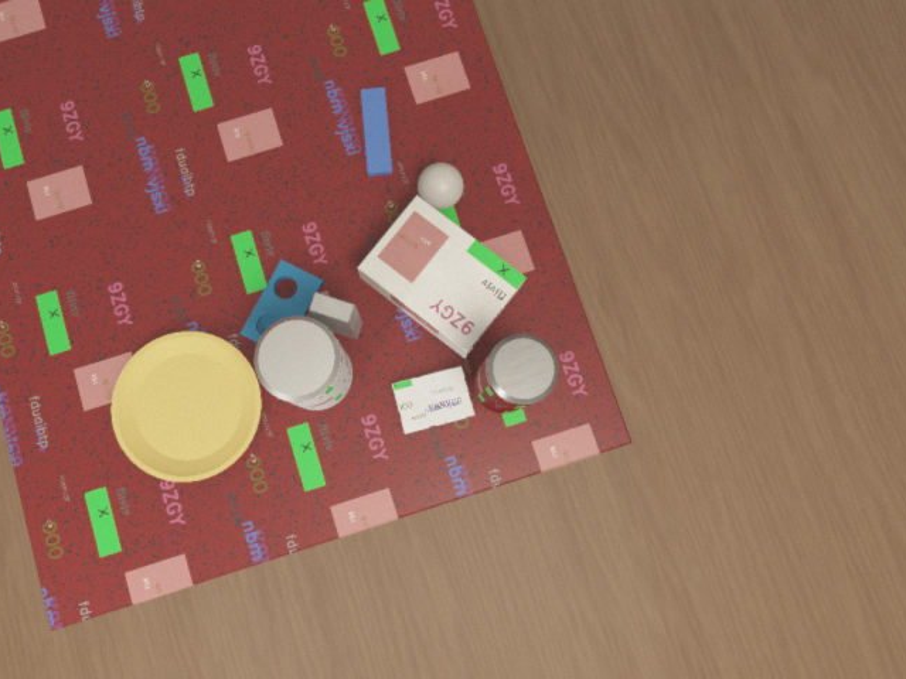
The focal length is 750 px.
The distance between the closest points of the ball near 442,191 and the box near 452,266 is 0.4 centimetres.
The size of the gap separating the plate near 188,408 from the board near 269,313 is 1.3 centimetres.
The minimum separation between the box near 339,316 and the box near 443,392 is 5.3 centimetres.
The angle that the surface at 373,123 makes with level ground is 0 deg.
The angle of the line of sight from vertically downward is 9 deg.
